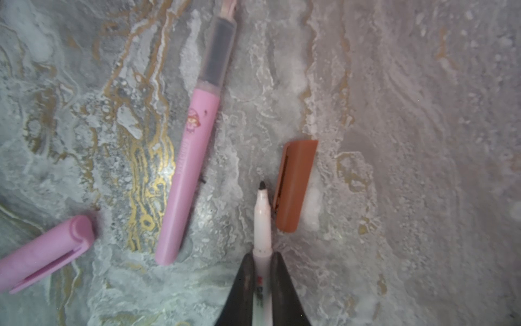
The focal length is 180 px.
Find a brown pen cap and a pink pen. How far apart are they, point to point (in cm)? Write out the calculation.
Brown pen cap: at (296, 186), depth ≈ 8.5 cm
Pink pen: at (191, 169), depth ≈ 8.4 cm
Gap across the image ≈ 4.9 cm
Depth gap = 8.5 − 8.4 = 0.1 cm
Total distance = √(gap across the image² + depth gap²) = √(4.9² + 0.1²) = 4.9 cm
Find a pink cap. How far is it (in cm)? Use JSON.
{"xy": [45, 254], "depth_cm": 8.5}
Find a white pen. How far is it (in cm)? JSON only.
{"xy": [262, 215], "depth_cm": 8.8}
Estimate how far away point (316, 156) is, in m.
0.093
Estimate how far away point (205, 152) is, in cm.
9.2
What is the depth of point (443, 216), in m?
0.098
